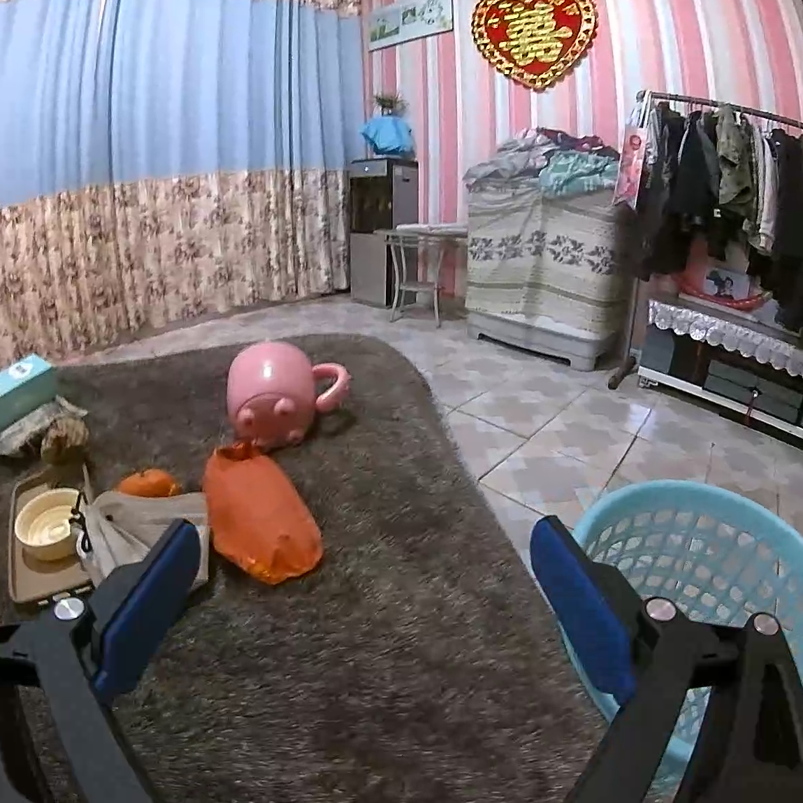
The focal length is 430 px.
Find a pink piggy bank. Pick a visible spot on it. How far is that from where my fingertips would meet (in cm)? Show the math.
Where the fingertips would meet: pixel (367, 515), depth ≈ 12.9 cm
Pink piggy bank: pixel (274, 402), depth ≈ 32.2 cm
Ahead = object depth - fingertip depth = 32.2 - 12.9 = 19.3 cm
Right of the fingertips ≈ -6.9 cm
Down from the fingertips ≈ -3.2 cm
Distance = √(ahead² + right² + down²) = √(19.3² + (-6.9)² + (-3.2)²) = 20.7 cm
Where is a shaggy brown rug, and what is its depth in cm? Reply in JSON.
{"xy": [398, 693], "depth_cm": 15.6}
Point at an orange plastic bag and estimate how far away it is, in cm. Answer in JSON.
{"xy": [262, 523], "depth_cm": 24.5}
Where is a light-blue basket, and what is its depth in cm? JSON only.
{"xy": [704, 548], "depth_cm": 27.2}
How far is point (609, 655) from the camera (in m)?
0.062
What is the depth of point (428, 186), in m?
2.651
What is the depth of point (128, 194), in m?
1.983
